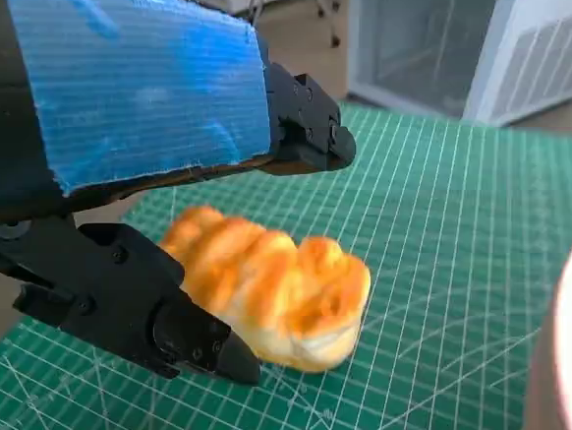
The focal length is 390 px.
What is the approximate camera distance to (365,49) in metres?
1.41

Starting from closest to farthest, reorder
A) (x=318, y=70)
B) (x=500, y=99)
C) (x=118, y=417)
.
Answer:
(x=118, y=417)
(x=500, y=99)
(x=318, y=70)

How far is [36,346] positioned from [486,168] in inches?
11.96

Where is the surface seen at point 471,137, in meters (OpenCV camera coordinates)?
(0.147, -0.061, 0.310)

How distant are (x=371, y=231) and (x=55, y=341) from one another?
0.618ft

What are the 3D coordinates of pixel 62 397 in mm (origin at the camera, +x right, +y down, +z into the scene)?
(-105, 85, 173)

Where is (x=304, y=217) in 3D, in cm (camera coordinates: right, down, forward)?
(1.2, 0.2, 25.3)

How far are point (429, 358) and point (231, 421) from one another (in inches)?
3.76

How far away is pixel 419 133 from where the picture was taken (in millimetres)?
317

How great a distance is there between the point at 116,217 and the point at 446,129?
0.869 feet

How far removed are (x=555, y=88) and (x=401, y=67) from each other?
45.0 cm

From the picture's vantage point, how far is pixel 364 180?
27.7cm

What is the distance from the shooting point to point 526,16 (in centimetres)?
90.6

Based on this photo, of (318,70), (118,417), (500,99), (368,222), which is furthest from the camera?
(318,70)

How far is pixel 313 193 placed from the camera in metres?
0.27

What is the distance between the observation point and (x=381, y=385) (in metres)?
0.17

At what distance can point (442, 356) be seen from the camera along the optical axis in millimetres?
182

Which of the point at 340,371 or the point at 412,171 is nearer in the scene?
the point at 340,371

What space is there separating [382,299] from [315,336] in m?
0.07

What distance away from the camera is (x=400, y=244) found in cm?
23.3

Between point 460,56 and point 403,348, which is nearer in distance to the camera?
point 403,348

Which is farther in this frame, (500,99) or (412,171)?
(500,99)

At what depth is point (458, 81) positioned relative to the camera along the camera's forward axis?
3.612ft
